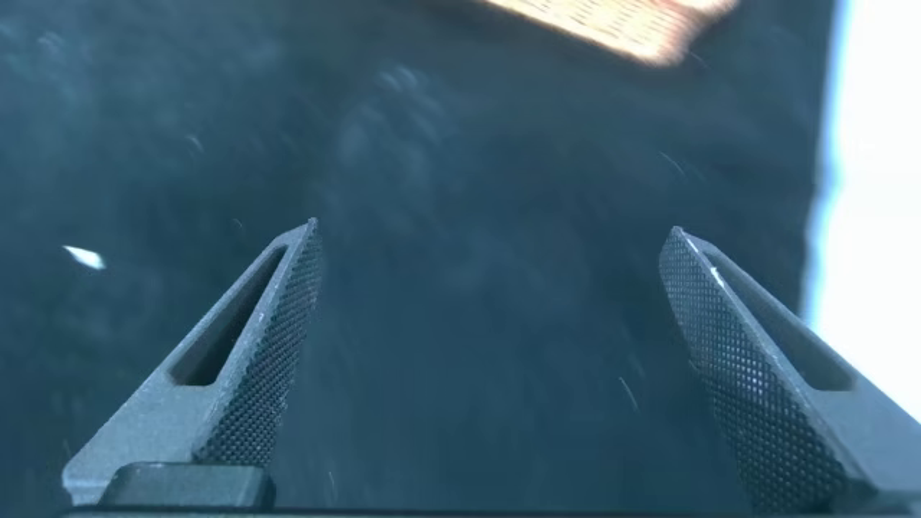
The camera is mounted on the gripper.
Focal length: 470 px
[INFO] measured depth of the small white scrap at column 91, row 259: 29.6 cm
